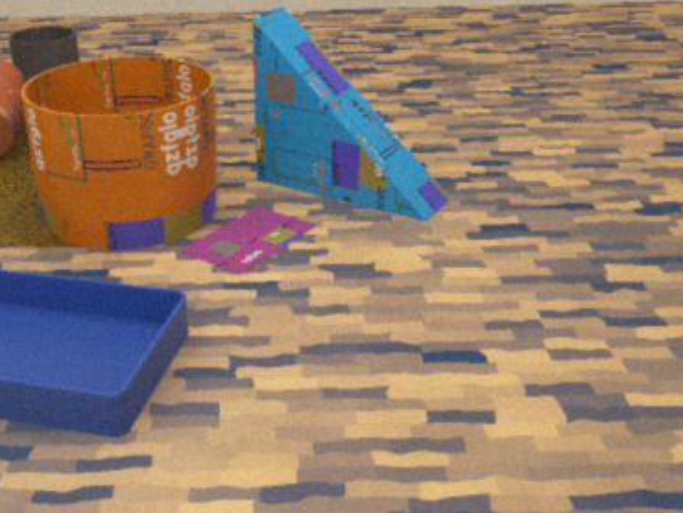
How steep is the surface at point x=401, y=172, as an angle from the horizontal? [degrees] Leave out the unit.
42
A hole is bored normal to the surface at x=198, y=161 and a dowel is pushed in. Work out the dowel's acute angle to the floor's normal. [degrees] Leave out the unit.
88
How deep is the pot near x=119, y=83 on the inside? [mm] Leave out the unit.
91
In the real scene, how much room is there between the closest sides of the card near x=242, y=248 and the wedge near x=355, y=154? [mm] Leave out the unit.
41
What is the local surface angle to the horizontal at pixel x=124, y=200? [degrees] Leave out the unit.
87
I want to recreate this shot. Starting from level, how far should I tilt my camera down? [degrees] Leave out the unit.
28
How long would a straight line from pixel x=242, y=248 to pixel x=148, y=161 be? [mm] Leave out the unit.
87
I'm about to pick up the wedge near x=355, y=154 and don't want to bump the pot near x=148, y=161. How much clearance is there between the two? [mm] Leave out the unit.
39
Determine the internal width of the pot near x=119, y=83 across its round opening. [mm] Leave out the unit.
128
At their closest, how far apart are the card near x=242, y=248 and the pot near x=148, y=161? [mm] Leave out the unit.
10
